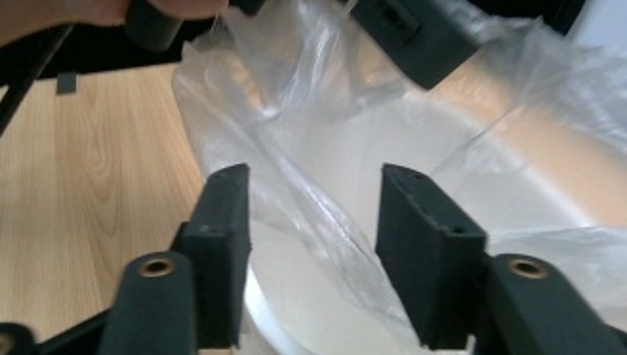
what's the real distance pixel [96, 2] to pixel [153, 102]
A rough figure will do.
11 in

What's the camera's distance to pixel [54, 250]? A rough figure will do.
11 in

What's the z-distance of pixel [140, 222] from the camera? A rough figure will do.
13 in

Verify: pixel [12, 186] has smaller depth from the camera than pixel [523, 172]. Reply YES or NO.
YES

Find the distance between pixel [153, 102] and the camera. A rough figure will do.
18 in

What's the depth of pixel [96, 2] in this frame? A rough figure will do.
7 in

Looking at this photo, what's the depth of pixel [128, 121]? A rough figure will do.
16 in

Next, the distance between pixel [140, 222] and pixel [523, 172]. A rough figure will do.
15 in

